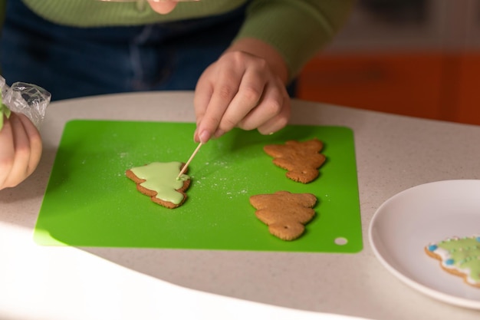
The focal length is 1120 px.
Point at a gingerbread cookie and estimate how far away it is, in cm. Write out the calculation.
Location: (284, 212)
Opposite edges: (250, 202), (313, 216)
Apparent size = √((313 − 250)² + (216 − 202)²) = 65 px
Real size ≈ 7.3 cm
Distance = focal length × real size / apparent size = 1120 × 7.3 / 65 = 125.8 cm
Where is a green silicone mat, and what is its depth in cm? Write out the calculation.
Location: (211, 191)
Opposite edges: (47, 186), (356, 193)
Apparent size = √((356 − 47)² + (193 − 186)²) = 309 px
Real size ≈ 36.5 cm
Distance = focal length × real size / apparent size = 1120 × 36.5 / 309 = 132.3 cm
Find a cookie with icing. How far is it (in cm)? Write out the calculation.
Location: (161, 183)
Opposite edges: (127, 169), (185, 193)
Apparent size = √((185 − 127)² + (193 − 169)²) = 63 px
Real size ≈ 7.5 cm
Distance = focal length × real size / apparent size = 1120 × 7.5 / 63 = 133.3 cm
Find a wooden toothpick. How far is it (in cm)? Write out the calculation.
Location: (189, 160)
Opposite edges: (177, 178), (201, 143)
Apparent size = √((201 − 177)² + (178 − 143)²) = 42 px
Real size ≈ 5.2 cm
Distance = focal length × real size / apparent size = 1120 × 5.2 / 42 = 138.7 cm
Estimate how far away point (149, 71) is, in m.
1.731
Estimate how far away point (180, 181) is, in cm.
134.1
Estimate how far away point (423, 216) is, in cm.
127.1
